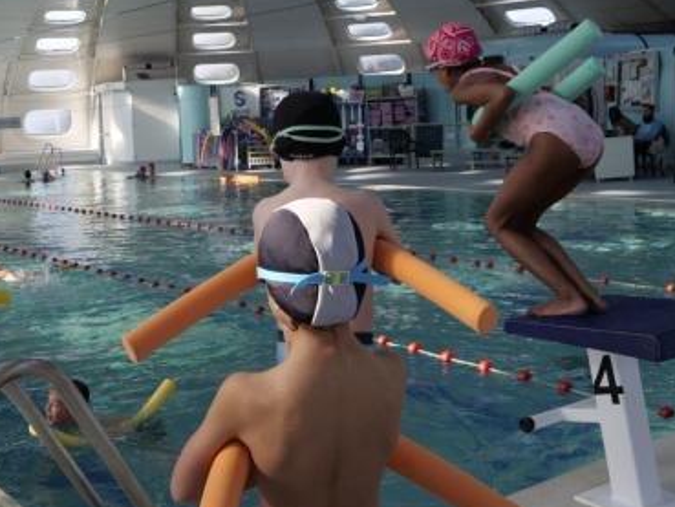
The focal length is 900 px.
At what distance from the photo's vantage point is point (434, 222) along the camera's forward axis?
13587mm

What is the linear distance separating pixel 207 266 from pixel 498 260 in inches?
129

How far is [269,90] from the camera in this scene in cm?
2666

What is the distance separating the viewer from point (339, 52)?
39.6 m

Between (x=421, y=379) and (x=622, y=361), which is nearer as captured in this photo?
(x=622, y=361)

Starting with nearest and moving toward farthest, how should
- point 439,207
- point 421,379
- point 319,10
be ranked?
point 421,379
point 439,207
point 319,10

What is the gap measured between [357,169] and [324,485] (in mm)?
23873

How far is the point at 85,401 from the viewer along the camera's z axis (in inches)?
101

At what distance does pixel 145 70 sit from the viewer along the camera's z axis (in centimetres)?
3853

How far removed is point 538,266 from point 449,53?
2.53 feet

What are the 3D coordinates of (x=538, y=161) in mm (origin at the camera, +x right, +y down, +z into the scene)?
(637, -297, 2966)

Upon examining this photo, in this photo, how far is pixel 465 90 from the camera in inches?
118

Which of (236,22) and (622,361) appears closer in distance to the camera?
(622,361)

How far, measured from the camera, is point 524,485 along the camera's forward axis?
14.4 ft

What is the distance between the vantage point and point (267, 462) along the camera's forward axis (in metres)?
1.56

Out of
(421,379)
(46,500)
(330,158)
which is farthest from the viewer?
(421,379)

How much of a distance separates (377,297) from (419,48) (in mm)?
31855

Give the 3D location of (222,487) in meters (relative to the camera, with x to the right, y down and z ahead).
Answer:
(-0.19, 0.38, 1.49)

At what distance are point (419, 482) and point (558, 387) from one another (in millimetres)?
4116

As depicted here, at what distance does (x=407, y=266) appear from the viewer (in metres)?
1.76

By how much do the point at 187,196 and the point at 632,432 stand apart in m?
16.9

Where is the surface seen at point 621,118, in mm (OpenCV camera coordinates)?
(5738, -2795, 19080)

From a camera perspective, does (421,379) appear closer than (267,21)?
Yes
